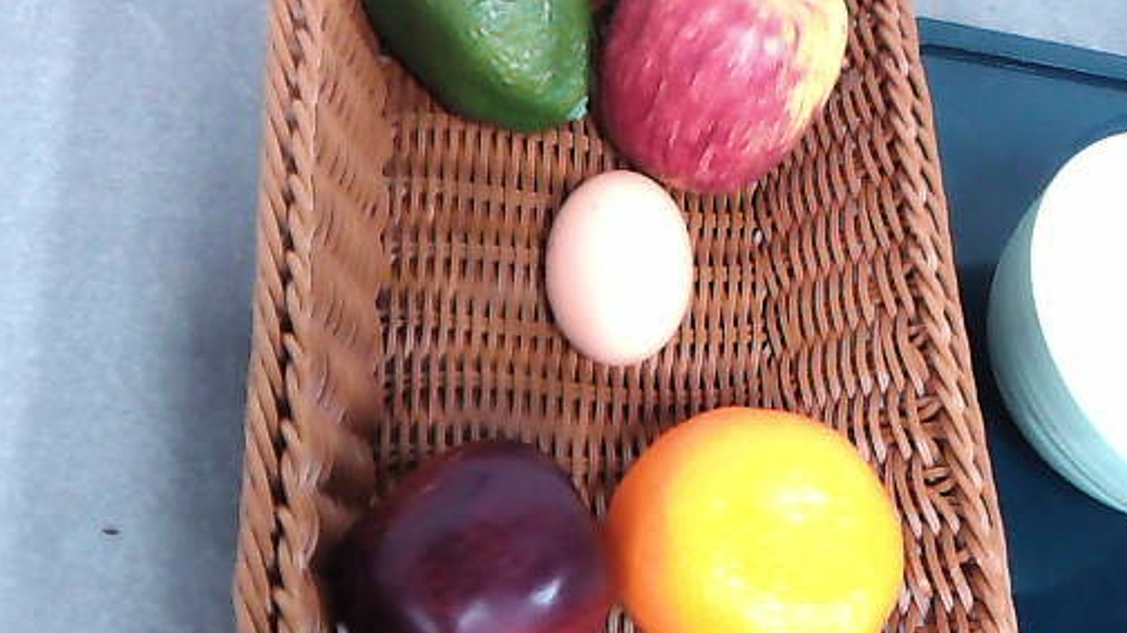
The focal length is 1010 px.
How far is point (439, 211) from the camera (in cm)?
32.2
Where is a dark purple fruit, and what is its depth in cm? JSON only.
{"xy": [470, 571], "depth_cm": 22.9}
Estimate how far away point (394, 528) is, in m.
0.236
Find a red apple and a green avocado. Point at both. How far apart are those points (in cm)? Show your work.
Red apple: pixel (723, 54), depth: about 28.4 cm
Green avocado: pixel (475, 7), depth: about 28.8 cm
Gap in the image plane: about 7.1 cm
Depth gap = 28.8 - 28.4 = 0.4 cm
Distance = sqrt(gap in the image plane^2 + depth gap^2) = sqrt(7.1^2 + 0.4^2) = 7.1 cm
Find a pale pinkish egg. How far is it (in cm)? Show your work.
Location: (616, 269)
Edges: (609, 171), (628, 364)
Span in pixels = sqrt((628 - 609)^2 + (364 - 171)^2) = 194 px
True span: about 5.8 cm
Depth = focal length * true span / span in pixels = 1010 * 5.8 / 194 = 30.2 cm
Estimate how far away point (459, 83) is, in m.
0.306
